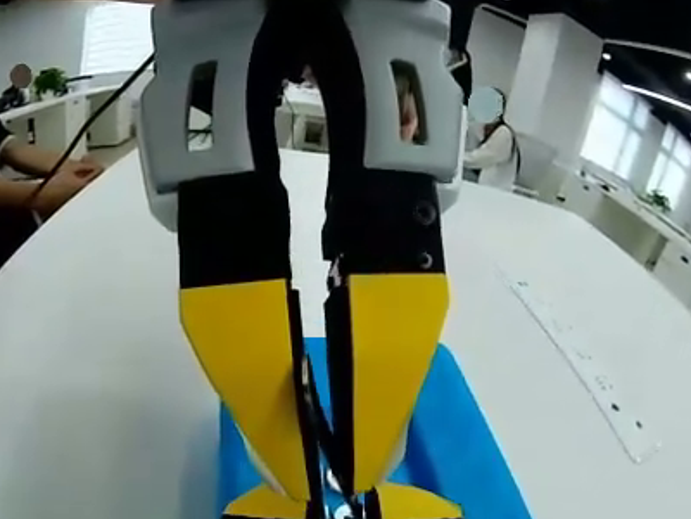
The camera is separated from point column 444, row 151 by 7.8 centimetres.
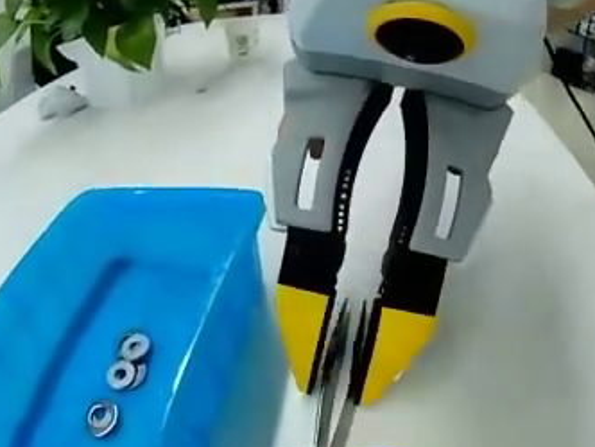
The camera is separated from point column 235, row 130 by 38.7 centimetres.
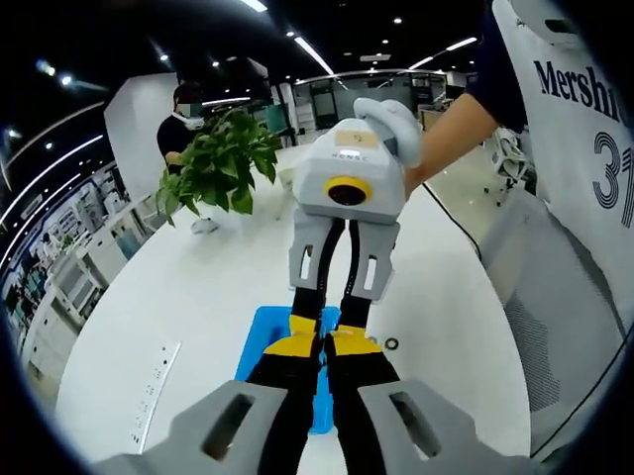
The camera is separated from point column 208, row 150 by 44.5 centimetres.
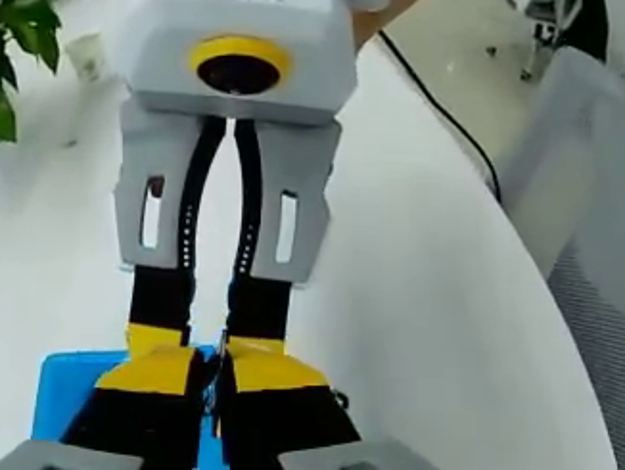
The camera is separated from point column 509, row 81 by 198.8 centimetres.
